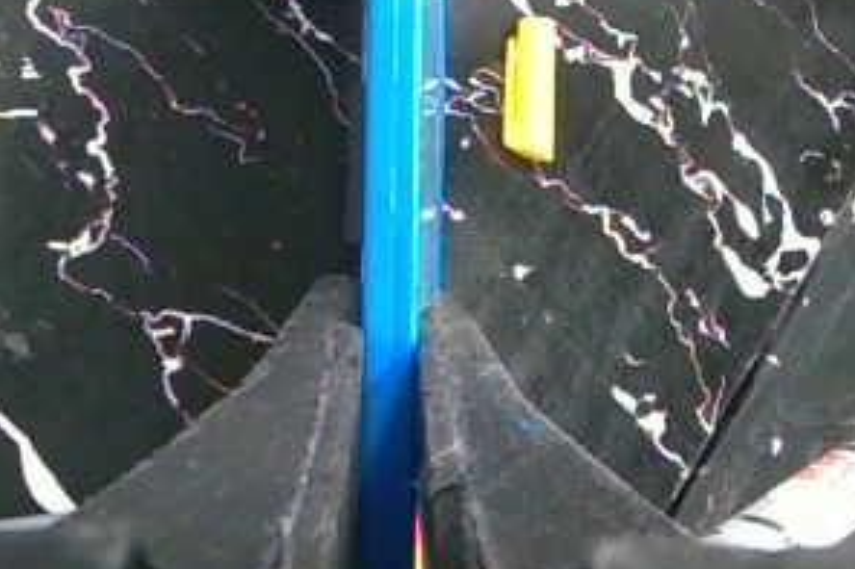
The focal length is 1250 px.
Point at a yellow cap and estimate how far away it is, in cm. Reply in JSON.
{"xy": [527, 102], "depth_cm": 36.9}
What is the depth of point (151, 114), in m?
0.313
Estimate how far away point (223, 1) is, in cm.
32.5
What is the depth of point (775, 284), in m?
0.436
